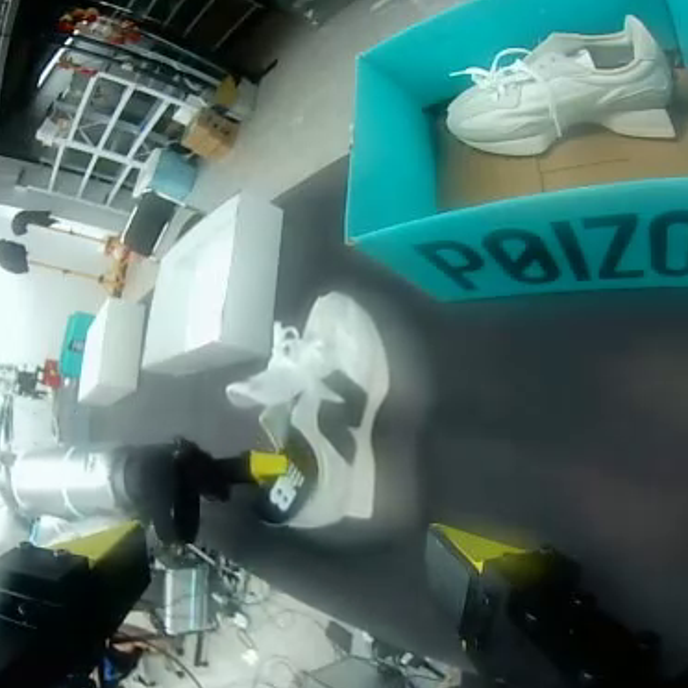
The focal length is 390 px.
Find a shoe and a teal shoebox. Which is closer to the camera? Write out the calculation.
Shoe: pixel (330, 376), depth: about 44.0 cm
Teal shoebox: pixel (404, 71), depth: about 34.8 cm
Comparison: 34.8 < 44.0
Closer to the camera: teal shoebox
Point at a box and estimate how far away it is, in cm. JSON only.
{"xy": [211, 135], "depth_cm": 268.7}
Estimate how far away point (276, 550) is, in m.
0.566
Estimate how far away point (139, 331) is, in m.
1.264
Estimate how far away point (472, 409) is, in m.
0.366
